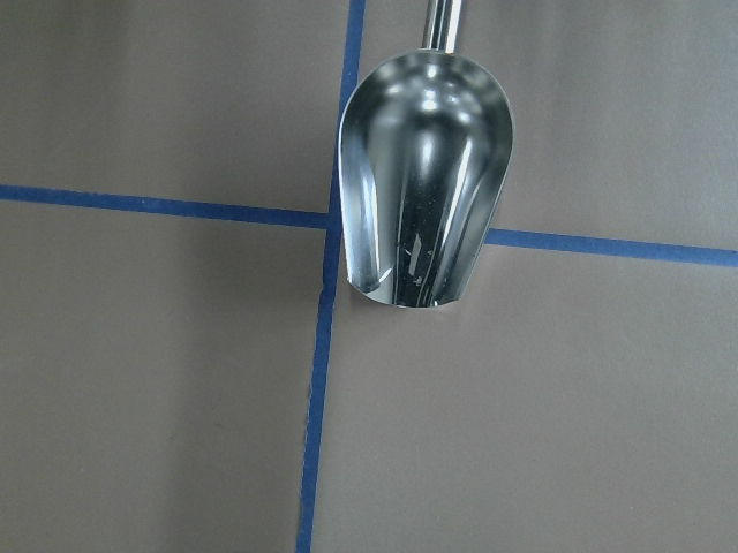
What is the depth value of the spot at pixel (427, 24)? Give it in cm. A rough figure will do. Spell it out.
twenty-nine centimetres
In this photo, does the spot at pixel (556, 401) lie less than 16 centimetres from the point the shot was taken from? Reply YES or NO.
NO
Camera distance of the spot at pixel (44, 471)? Give it in cm. A rough figure will do. Spell it out.
thirty-six centimetres
Please report the distance between the lens and the spot at pixel (68, 494). Give it in cm. A rough figure will do. Spell it out.
thirty-six centimetres
Can you estimate how far the spot at pixel (556, 401) is from the spot at pixel (168, 280)? Give it in cm. A rough figure will do. Spell it out.
twenty-six centimetres
Q: distance between the spot at pixel (427, 24) and the spot at pixel (674, 24)? Give it in cm. A rough figure will do. Spell it out.
sixteen centimetres
Looking at this photo, what's the depth of the spot at pixel (674, 24)? Give it in cm. A rough figure will do. Spell it out.
thirty-three centimetres
